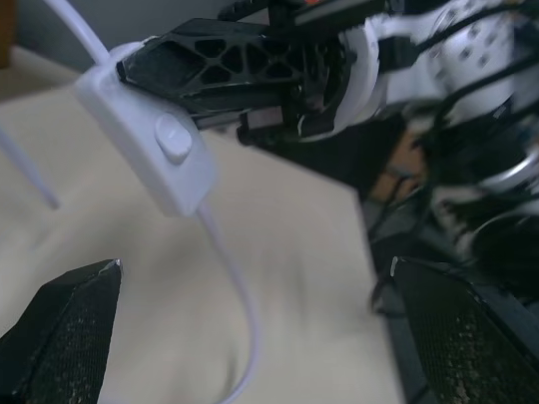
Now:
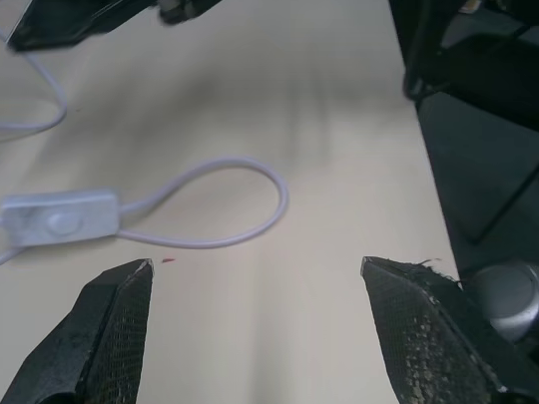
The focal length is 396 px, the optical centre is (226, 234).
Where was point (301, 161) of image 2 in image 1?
[268, 360]
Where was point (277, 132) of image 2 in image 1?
[247, 319]
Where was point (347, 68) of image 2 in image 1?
[315, 261]
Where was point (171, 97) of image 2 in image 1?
[145, 252]
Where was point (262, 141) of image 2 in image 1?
[230, 326]
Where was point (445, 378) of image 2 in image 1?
on the gripper
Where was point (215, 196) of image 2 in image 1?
[174, 388]
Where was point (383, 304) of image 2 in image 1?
on the gripper
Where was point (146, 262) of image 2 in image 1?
on the gripper
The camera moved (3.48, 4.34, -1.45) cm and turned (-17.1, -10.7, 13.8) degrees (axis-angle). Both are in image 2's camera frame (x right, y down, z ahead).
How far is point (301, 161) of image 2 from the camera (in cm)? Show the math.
Match in image 1: (268, 360)
Lens distortion: small
Without the rotation = (268, 360) rotated by (17.1, 10.7, -13.8) degrees = (357, 219)
Shift in y = 219 - 161 = 58 px
Pixels from centre = 219 - 234 = -15 px
Depth = (focal length × move down - pixels from centre × move ahead) / shift = (396 × 4.34 - (-15) × (-1.45)) / 58 = (1718.64 - 21.75) / 58 = 1696.89 / 58 = 29.3 cm
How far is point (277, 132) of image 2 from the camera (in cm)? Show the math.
Match in image 1: (247, 319)
Lens distortion: small
Without the rotation = (247, 319) rotated by (17.1, 10.7, -13.8) degrees = (327, 184)
Shift in y = 184 - 132 = 52 px
Pixels from centre = 184 - 234 = -50 px
Depth = (focal length × move down - pixels from centre × move ahead) / shift = (396 × 4.34 - (-50) × (-1.45)) / 52 = (1718.64 - 72.5) / 52 = 1646.14 / 52 = 31.7 cm
